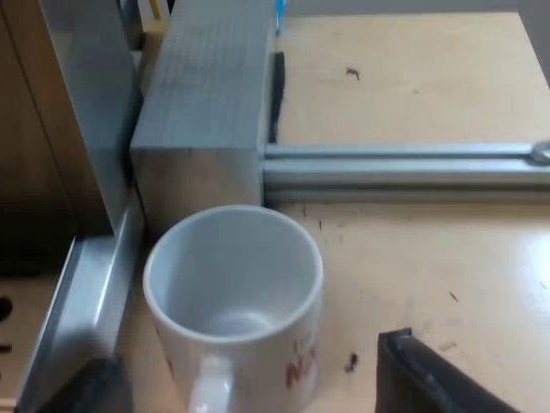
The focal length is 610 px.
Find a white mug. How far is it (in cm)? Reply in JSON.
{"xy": [234, 273], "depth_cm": 33.7}
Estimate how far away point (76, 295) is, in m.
0.328
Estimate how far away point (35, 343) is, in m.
0.305
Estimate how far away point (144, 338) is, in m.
0.373
